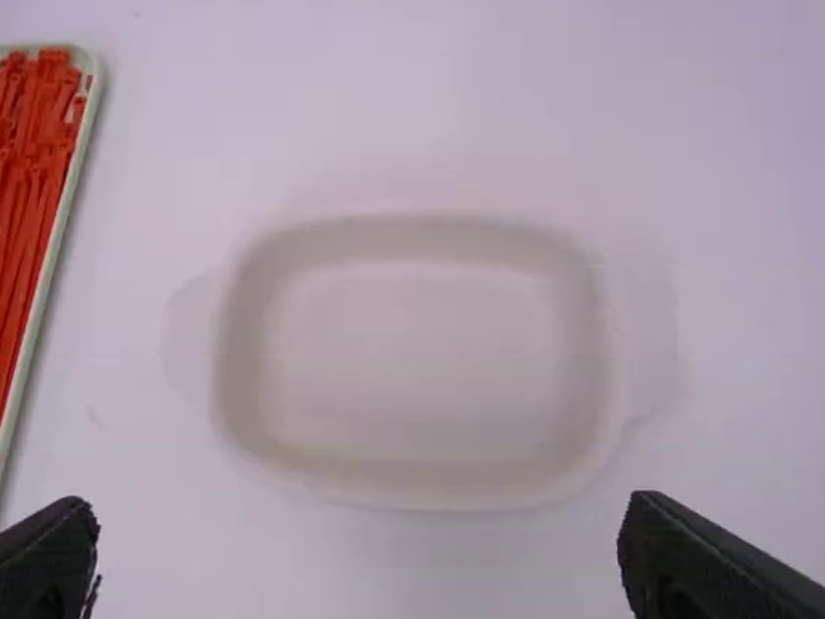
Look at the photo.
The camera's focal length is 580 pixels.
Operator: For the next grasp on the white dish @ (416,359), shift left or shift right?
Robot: Right.
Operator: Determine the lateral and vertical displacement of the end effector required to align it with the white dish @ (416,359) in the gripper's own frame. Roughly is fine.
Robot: 0.03 metres to the right and 0.08 metres down.
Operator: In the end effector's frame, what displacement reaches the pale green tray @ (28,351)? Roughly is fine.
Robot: 0.19 metres to the left, 0.09 metres down and 0.22 metres forward.
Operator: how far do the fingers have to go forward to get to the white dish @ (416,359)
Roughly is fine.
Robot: Approx. 0.20 metres.
